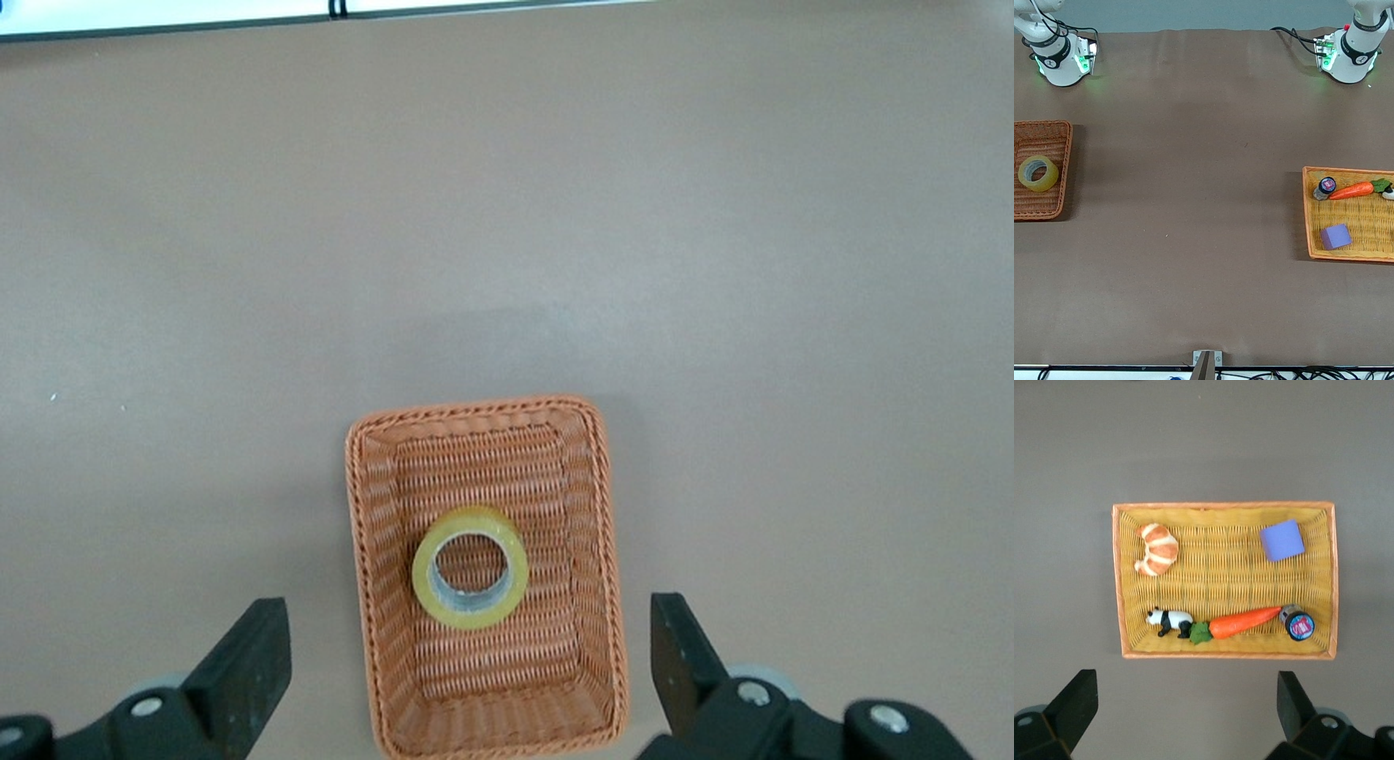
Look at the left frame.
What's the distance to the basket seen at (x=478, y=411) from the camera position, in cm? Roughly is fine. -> Its depth is about 58 centimeters.
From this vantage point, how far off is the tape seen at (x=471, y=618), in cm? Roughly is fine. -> It's about 60 centimeters away.
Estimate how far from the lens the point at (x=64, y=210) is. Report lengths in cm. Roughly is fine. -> I'd say 63 centimeters.
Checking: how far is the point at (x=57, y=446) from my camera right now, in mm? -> Roughly 629 millimeters.
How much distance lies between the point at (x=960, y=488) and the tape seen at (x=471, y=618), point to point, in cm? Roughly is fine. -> Roughly 53 centimeters.
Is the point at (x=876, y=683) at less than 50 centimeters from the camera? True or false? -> false
